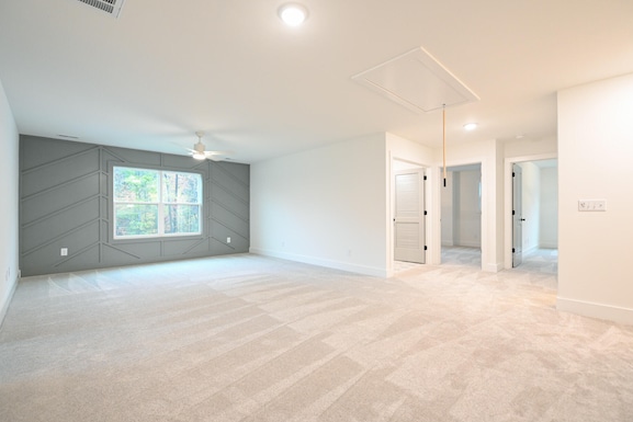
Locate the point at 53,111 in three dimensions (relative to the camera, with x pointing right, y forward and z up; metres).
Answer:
(-3.57, 3.89, 1.35)

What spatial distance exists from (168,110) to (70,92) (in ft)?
3.29

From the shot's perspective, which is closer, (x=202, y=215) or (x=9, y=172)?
(x=9, y=172)

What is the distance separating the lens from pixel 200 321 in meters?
2.88

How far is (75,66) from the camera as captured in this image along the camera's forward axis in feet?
8.81

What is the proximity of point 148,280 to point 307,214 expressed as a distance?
3.25m

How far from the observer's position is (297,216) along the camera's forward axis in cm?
662

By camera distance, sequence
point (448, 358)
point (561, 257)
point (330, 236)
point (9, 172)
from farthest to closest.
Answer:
point (330, 236), point (9, 172), point (561, 257), point (448, 358)

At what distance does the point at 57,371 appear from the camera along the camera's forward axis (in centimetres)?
198

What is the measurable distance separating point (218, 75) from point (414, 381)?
3.13 m

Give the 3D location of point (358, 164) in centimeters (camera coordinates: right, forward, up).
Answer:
(77, 533, 85)

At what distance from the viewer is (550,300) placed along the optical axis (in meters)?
3.53

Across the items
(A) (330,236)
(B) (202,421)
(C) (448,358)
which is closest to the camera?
(B) (202,421)

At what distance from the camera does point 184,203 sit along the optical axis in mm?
7033

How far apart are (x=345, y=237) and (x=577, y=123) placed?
3613 mm

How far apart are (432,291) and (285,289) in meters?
2.06

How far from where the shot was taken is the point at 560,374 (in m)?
1.94

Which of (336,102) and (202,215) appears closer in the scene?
(336,102)

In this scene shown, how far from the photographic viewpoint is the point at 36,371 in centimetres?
198

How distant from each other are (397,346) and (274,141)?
436cm

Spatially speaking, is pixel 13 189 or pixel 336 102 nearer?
pixel 336 102

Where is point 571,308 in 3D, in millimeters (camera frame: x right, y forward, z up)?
(2758, 3126, -1061)

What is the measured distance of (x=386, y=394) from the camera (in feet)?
5.66
